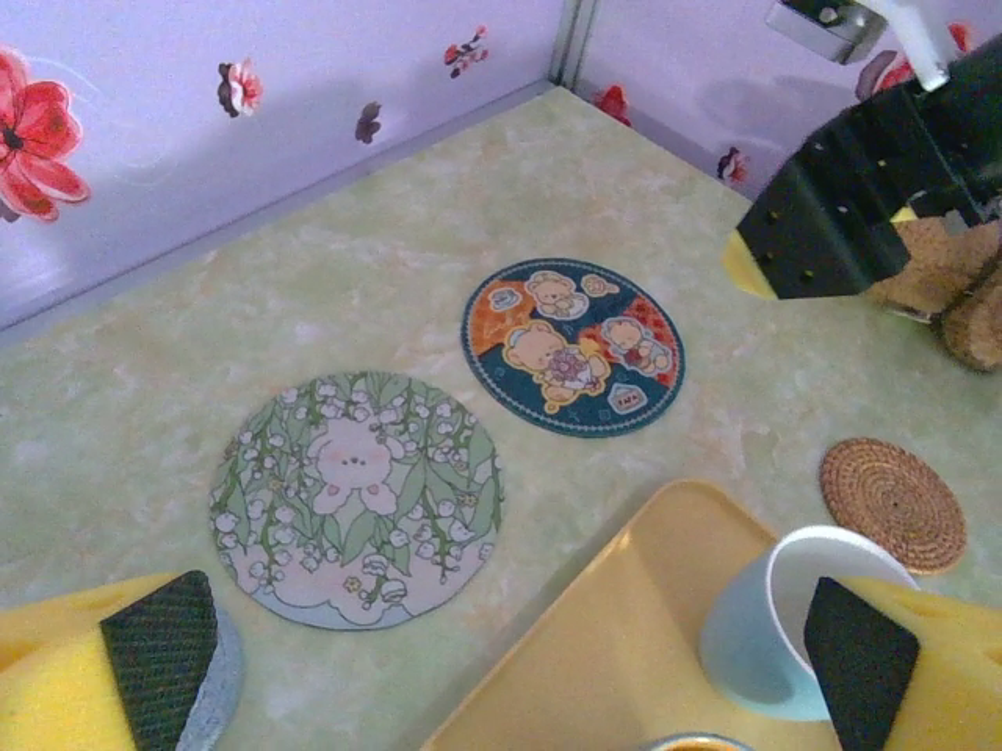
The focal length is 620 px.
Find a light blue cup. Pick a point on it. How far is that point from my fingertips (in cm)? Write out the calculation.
Where the fingertips would meet: pixel (508, 567), depth: about 9.5 cm
Light blue cup: pixel (767, 626), depth: about 27.7 cm
Ahead = object depth - fingertip depth = 27.7 - 9.5 = 18.2 cm
Right of the fingertips: about 12.0 cm
Down from the fingertips: about 8.5 cm
Distance = sqrt(ahead^2 + right^2 + down^2) = sqrt(18.2^2 + 12.0^2 + 8.5^2) = 23.4 cm
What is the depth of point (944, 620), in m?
0.074
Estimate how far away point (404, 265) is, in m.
0.518
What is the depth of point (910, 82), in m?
0.220
